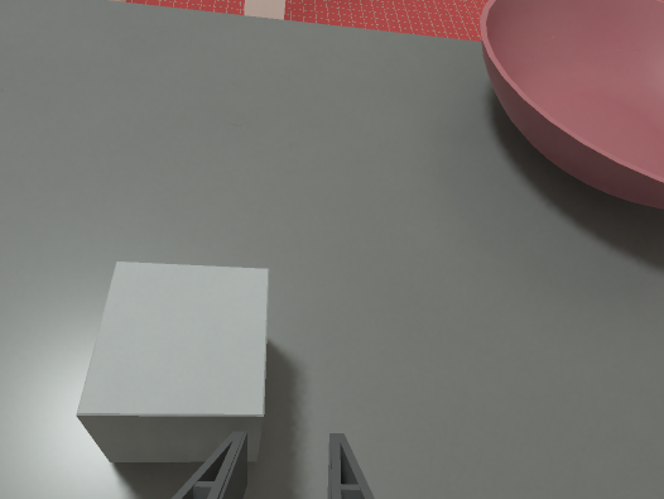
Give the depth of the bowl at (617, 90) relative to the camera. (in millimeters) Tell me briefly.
290 mm from the camera.
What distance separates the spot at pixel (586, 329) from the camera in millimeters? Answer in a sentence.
It's 192 mm away.
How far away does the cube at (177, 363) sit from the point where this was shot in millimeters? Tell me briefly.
Close to 118 mm.
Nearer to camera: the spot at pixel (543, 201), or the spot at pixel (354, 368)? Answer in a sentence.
Pretty sure it's the spot at pixel (354, 368).
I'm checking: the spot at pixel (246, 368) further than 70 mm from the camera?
Yes
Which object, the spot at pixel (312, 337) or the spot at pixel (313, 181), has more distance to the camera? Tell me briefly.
Probably the spot at pixel (313, 181).
